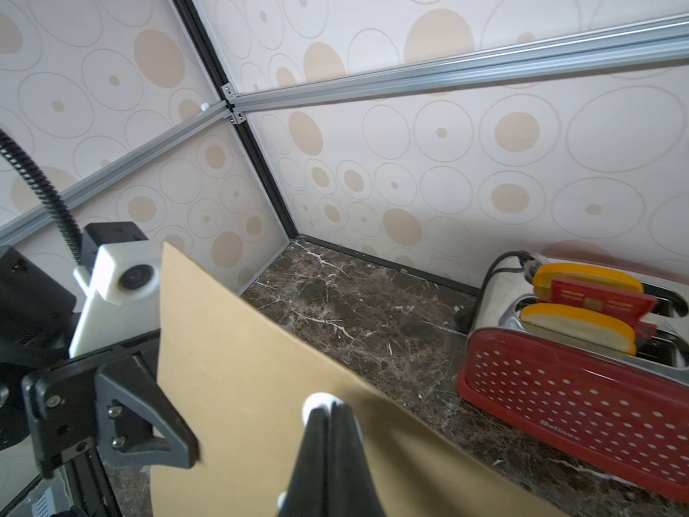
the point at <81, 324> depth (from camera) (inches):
7.0
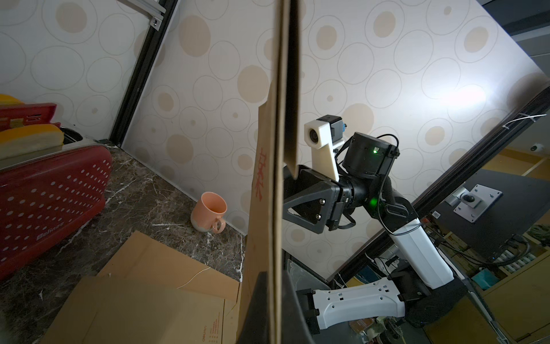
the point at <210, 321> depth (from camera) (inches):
17.1
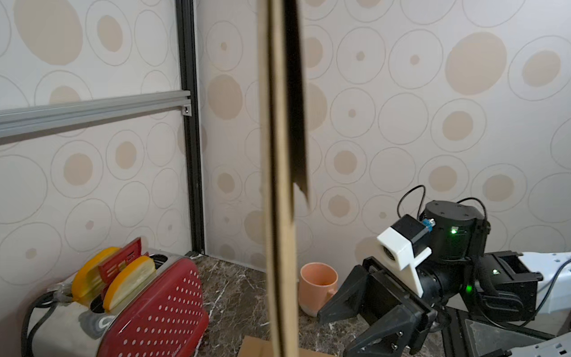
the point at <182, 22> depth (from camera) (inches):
30.9
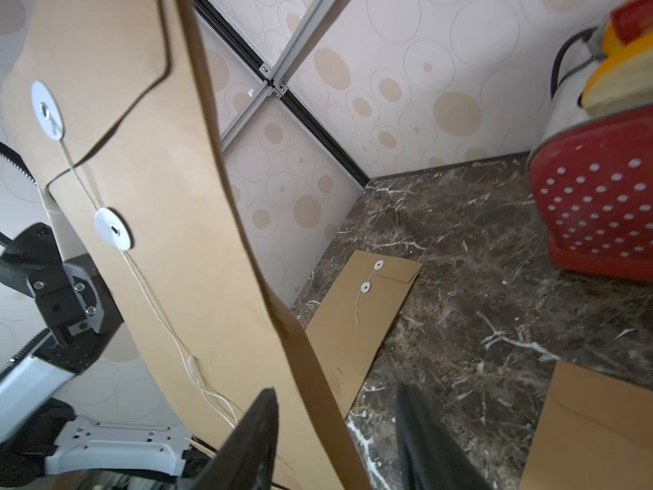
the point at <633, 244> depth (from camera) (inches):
10.0
